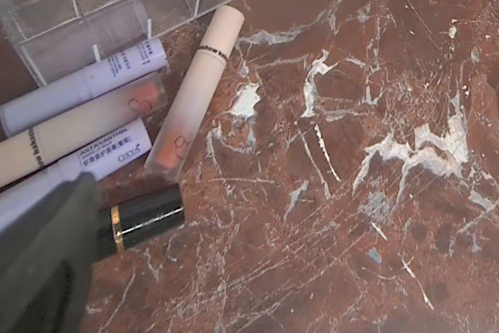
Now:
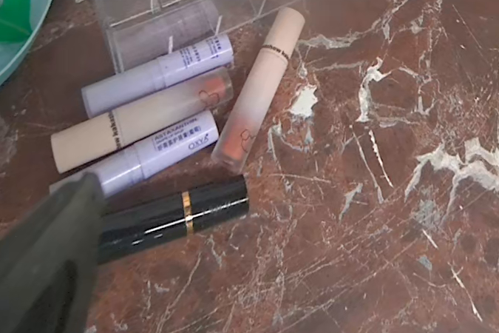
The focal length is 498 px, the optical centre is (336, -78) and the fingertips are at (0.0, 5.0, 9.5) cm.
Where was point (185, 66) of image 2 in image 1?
[113, 74]
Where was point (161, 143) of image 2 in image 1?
[87, 158]
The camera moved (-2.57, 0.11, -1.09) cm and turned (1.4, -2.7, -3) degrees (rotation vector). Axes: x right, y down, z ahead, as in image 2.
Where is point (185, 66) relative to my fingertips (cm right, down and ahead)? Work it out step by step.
Same point in image 1: (113, 74)
Lens distortion: small
With the camera's turn undone = (113, 74) rotated by (-1.4, 2.7, 3) degrees = (131, 73)
Disparity in x = 131 - 185 = -54 px
Pixels from centre = 131 - 336 = -205 px
Depth = (focal length × move right - pixels from centre × move ahead) / disparity = (498 × (-2.57) - (-205) × (-1.09)) / (-54) = (-1279.86 - 223.45) / (-54) = -1503.31 / (-54) = 27.8 cm
Right of the camera ≈ -8.5 cm
Down from the camera ≈ 7.5 cm
From the fingertips = (right, down, depth) - fingertips = (-8.5, 7.5, 27.8) - (0.0, 5.0, 9.5) = (-8.5, 2.5, 18.3) cm
Would closing now pinch that exact spot? no
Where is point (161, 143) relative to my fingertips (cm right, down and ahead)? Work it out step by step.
Same point in image 1: (87, 158)
Lens distortion: small
With the camera's turn undone = (87, 158) rotated by (-1.4, 2.7, 3) degrees = (101, 155)
Disparity in x = 101 - 161 = -60 px
Pixels from centre = 101 - 336 = -235 px
Depth = (focal length × move right - pixels from centre × move ahead) / disparity = (498 × (-2.57) - (-235) × (-1.09)) / (-60) = (-1279.86 - 256.15) / (-60) = -1536.01 / (-60) = 25.6 cm
Right of the camera ≈ -9.1 cm
Down from the camera ≈ 10.7 cm
From the fingertips = (right, down, depth) - fingertips = (-9.1, 10.7, 25.6) - (0.0, 5.0, 9.5) = (-9.1, 5.7, 16.1) cm
Would closing now pinch that exact spot? no
